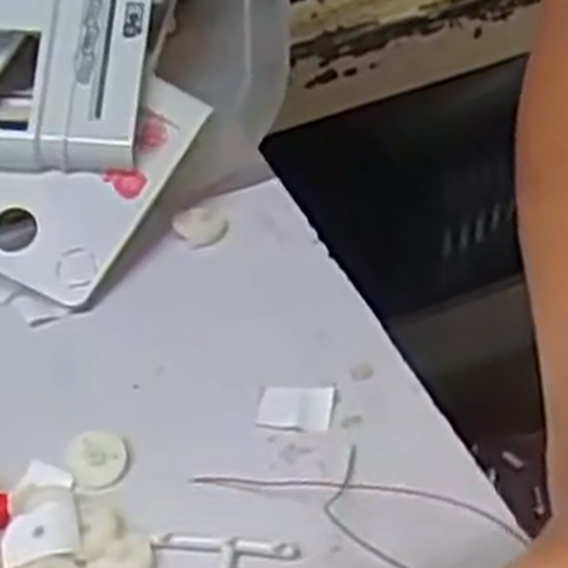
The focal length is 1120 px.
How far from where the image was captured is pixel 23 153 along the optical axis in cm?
48.8

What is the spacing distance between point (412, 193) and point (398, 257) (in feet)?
0.328

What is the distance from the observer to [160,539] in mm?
393

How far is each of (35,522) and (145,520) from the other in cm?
3.9

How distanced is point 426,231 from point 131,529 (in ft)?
2.483

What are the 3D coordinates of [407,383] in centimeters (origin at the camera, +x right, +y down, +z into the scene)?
(4.7, 3.9, 44.3)

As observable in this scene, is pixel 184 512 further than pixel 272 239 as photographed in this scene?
No

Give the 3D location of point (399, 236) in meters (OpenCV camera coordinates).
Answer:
(0.110, -0.045, 1.106)

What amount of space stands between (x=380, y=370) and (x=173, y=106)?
15.3 centimetres

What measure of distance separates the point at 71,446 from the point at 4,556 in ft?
0.178

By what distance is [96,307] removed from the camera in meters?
0.479

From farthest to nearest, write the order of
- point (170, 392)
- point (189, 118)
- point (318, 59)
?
point (318, 59) → point (189, 118) → point (170, 392)

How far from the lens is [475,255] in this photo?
1.166 meters

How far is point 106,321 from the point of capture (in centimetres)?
47.4

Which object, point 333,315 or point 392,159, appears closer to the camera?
point 333,315

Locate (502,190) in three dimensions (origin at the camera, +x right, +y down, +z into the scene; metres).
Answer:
(0.204, -0.087, 1.098)

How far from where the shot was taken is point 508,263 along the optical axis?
118.2 centimetres

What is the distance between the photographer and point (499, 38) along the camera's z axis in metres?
0.637

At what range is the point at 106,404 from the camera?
0.439 metres

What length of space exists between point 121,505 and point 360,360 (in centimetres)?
11.7

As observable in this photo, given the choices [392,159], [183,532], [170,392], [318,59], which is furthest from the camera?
[392,159]

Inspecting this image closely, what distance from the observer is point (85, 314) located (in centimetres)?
47.8

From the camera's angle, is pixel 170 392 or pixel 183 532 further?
pixel 170 392
